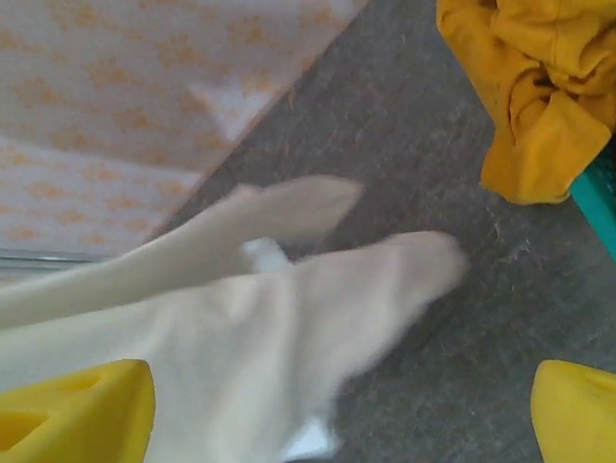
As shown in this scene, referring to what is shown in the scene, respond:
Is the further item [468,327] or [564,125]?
[468,327]

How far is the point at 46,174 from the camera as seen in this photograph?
2.503ft

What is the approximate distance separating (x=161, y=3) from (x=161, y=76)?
0.379ft

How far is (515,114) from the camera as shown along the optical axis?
306mm

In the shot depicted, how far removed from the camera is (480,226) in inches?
17.18

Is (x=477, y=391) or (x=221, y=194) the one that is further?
(x=221, y=194)

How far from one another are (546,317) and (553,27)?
230 millimetres

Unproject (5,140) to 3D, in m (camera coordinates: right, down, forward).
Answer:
(-0.420, -0.127, 0.678)

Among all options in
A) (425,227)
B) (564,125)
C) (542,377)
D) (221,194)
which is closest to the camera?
(542,377)

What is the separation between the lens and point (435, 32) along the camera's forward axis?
0.495m

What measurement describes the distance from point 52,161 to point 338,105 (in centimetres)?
45.3

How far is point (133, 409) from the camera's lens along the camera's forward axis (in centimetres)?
9.0

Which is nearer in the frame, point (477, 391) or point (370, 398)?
point (477, 391)

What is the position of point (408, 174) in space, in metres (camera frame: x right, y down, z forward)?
(0.110, -0.062, 0.506)

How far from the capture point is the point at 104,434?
8.1 centimetres

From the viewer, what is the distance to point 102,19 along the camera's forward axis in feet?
1.796

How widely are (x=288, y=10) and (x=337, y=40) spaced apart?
0.075 m

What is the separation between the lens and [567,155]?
0.277m

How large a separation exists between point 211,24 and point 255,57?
0.265 ft

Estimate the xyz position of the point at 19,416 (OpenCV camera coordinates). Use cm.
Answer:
(-4.3, 2.8, 7.6)

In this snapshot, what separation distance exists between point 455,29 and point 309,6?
30.1 cm

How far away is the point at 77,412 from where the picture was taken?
74mm

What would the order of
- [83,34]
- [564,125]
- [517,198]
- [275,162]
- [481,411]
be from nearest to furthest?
[564,125] < [517,198] < [481,411] < [83,34] < [275,162]
